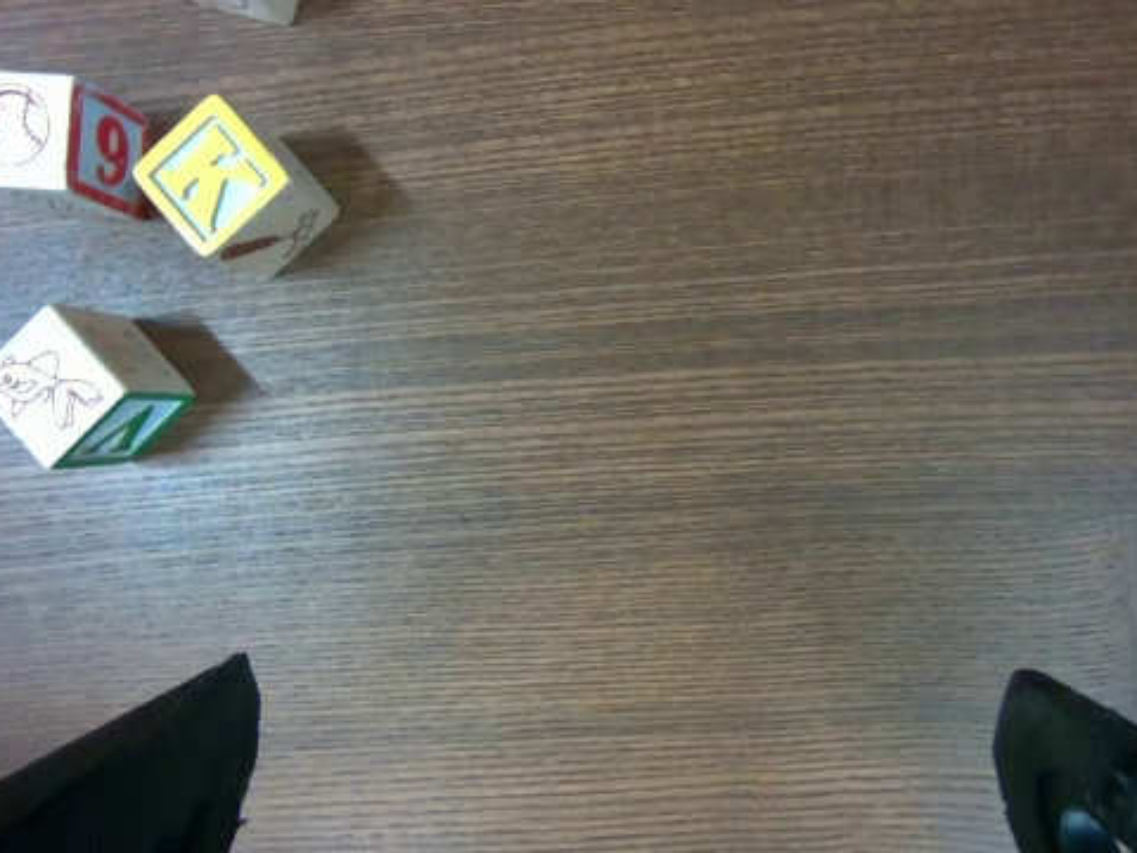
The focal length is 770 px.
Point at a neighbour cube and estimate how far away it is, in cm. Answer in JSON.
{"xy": [48, 138], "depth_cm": 19.0}
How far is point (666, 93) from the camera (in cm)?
21.2
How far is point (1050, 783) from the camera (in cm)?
8.3
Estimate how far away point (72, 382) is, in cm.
18.9
